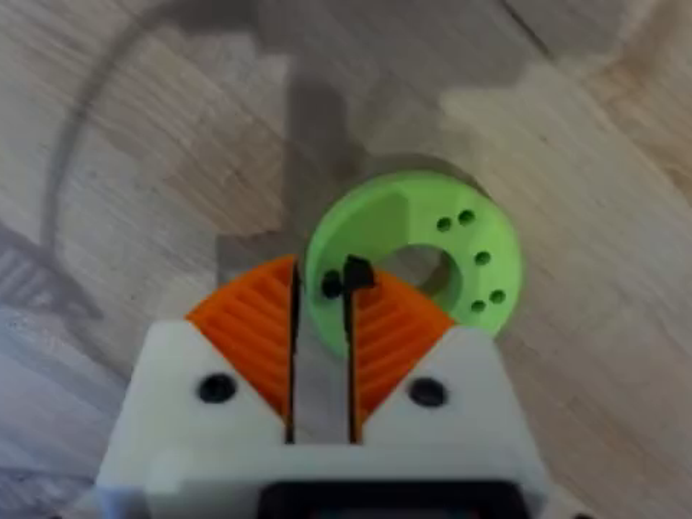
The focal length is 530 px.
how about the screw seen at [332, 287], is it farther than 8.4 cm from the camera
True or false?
true
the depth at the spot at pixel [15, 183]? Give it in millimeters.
204 mm
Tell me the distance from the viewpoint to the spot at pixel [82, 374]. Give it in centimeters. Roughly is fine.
24 cm
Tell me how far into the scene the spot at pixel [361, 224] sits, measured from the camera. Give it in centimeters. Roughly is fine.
21 cm
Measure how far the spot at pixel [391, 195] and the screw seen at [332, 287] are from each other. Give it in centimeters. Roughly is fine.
4 cm
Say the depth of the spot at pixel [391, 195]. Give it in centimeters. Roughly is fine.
20 cm
